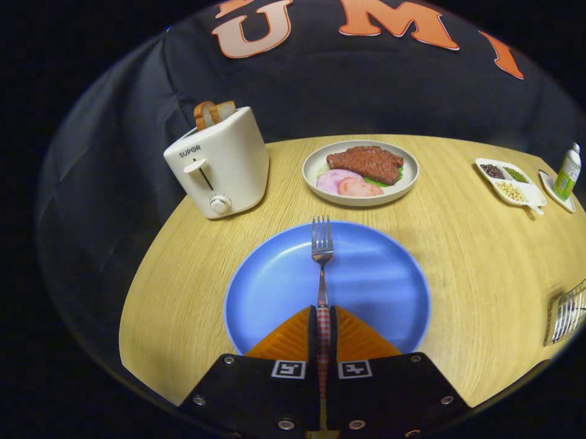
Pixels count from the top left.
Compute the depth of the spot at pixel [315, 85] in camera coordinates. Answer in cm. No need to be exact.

46 cm

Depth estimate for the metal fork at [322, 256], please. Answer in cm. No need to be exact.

20 cm

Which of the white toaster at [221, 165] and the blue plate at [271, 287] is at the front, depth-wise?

The blue plate

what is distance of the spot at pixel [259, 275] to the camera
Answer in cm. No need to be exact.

22 cm

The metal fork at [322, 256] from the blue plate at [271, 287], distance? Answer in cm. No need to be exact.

7 cm

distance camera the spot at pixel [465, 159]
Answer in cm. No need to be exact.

31 cm

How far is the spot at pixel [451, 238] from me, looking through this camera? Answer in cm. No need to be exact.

20 cm

